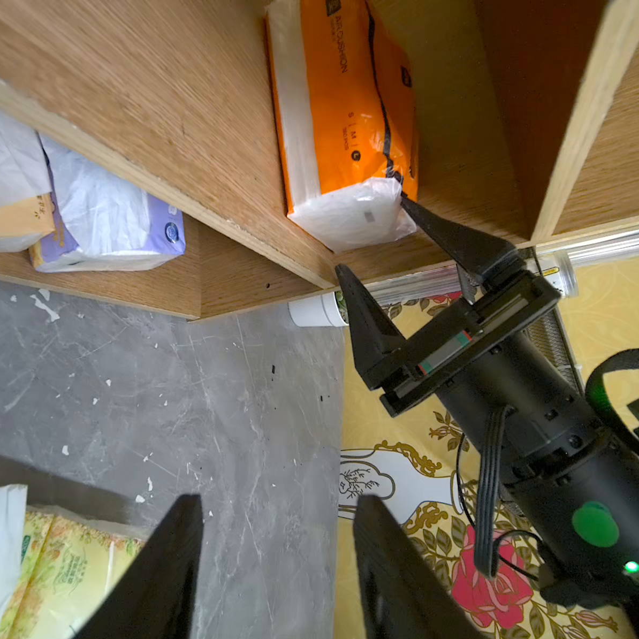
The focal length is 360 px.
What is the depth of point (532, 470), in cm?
17.7
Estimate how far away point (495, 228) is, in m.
0.254
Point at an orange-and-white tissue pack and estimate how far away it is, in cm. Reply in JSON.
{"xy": [340, 68], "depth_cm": 22.7}
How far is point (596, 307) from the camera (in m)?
0.679
